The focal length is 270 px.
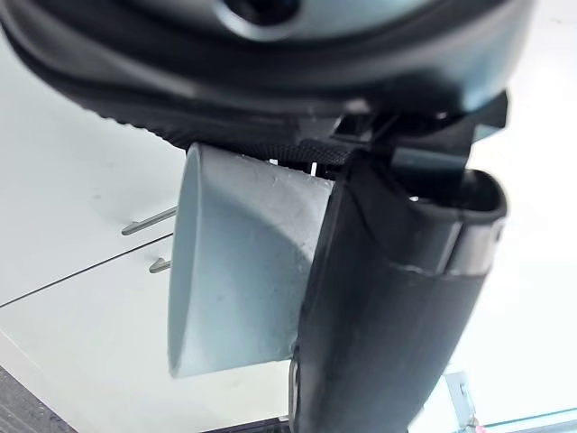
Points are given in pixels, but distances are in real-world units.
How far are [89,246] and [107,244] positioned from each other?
3.8 cm

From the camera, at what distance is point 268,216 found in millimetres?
88

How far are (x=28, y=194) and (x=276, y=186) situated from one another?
0.57m

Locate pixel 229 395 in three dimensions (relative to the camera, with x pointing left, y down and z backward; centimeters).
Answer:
(15.4, 36.6, -59.7)

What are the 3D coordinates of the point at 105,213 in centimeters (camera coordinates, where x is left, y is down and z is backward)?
(31.1, -2.2, -44.0)

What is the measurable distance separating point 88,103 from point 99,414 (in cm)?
94.2

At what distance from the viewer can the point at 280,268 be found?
3.49 inches

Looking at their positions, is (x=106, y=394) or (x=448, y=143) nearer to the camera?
(x=448, y=143)

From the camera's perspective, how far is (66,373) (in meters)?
0.66

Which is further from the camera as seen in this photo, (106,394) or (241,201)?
(106,394)

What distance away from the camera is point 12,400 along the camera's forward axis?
1.804 feet

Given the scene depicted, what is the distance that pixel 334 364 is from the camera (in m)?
0.07

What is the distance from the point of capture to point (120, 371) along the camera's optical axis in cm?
62.2

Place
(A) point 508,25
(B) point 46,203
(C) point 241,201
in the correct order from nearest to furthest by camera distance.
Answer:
1. (A) point 508,25
2. (C) point 241,201
3. (B) point 46,203

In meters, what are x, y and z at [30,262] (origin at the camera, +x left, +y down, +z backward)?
(0.512, 0.066, -0.517)

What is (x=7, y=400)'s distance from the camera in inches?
21.41

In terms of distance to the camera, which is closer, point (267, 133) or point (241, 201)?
point (267, 133)

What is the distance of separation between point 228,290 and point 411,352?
0.05 m

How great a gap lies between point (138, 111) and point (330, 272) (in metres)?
0.06

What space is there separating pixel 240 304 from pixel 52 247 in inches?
23.12

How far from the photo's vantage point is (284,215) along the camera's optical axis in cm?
9.1

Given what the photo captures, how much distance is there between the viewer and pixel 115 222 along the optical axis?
1.457 feet

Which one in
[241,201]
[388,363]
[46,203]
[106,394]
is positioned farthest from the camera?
[106,394]
